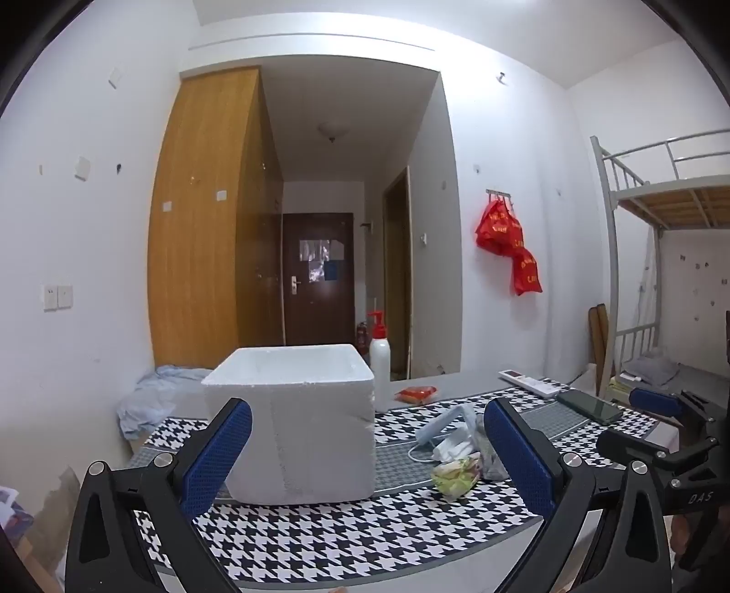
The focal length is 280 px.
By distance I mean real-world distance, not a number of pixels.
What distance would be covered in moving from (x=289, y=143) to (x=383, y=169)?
1.125 metres

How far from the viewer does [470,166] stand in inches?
58.34

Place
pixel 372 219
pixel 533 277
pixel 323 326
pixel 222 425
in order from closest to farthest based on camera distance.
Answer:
1. pixel 222 425
2. pixel 533 277
3. pixel 372 219
4. pixel 323 326

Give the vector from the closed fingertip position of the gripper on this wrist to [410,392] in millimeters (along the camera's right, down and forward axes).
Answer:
(94, 127, 454)

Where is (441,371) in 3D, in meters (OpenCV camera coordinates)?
(0.508, 0.368, 1.847)

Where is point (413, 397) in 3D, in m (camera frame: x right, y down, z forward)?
(0.097, 0.170, 0.570)

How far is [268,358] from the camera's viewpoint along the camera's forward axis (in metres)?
0.404

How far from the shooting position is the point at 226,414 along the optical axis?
0.091 metres

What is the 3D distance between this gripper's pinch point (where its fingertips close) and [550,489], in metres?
0.092

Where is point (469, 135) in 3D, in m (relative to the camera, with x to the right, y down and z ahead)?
(0.662, -1.180, 1.458)

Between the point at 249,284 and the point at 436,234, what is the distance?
1.324m

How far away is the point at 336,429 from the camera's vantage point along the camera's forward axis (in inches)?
10.66

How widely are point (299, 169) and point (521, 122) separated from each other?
111.19 inches

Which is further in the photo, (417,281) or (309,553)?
(417,281)

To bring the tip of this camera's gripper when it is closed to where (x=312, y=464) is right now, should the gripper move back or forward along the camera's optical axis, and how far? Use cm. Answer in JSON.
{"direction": "forward", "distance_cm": 13.8}

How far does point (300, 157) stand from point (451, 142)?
84.98 inches

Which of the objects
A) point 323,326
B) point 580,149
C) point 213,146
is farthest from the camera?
point 323,326

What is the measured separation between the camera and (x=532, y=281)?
1548 mm

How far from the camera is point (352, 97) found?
1.778 meters

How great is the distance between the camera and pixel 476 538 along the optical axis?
205 mm

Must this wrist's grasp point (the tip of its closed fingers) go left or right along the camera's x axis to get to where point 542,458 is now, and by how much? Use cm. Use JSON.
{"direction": "right", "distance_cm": 5.3}

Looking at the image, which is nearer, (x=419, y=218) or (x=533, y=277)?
(x=533, y=277)

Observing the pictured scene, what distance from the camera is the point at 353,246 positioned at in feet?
13.206

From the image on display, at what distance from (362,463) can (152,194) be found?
181.8 cm

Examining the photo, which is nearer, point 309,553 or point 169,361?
point 309,553

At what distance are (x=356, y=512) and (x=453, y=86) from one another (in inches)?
88.21

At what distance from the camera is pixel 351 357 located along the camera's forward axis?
34.9 cm
